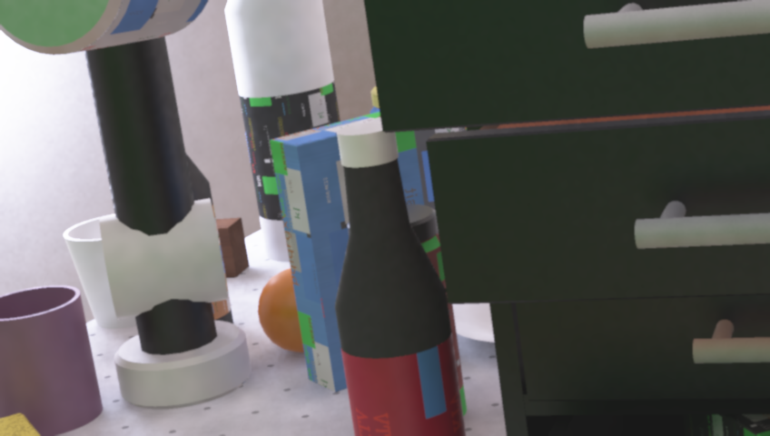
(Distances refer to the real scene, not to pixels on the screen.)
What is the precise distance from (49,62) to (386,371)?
44.10 inches

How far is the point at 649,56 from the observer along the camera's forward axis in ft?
1.830

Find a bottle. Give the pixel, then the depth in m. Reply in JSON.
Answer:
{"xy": [391, 303], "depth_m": 0.813}

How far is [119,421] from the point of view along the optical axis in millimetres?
1114

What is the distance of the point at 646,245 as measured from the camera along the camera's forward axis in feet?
1.948

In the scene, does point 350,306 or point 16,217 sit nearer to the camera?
point 350,306

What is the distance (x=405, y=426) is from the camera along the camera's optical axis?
828 millimetres

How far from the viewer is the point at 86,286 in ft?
4.341

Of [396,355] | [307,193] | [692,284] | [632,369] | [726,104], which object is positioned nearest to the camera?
[726,104]

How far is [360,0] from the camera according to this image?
446.2 centimetres

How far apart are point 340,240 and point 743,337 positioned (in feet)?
1.347

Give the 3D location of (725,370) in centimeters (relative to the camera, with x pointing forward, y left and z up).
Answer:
(74.1, -16.0, -7.1)

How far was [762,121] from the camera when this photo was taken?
60.1cm

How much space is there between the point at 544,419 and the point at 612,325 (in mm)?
96

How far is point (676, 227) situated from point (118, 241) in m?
0.596

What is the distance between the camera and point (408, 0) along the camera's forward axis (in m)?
0.580

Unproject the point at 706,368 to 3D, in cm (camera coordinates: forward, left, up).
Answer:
(74.4, -15.2, -7.1)

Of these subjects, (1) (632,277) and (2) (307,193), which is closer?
(1) (632,277)
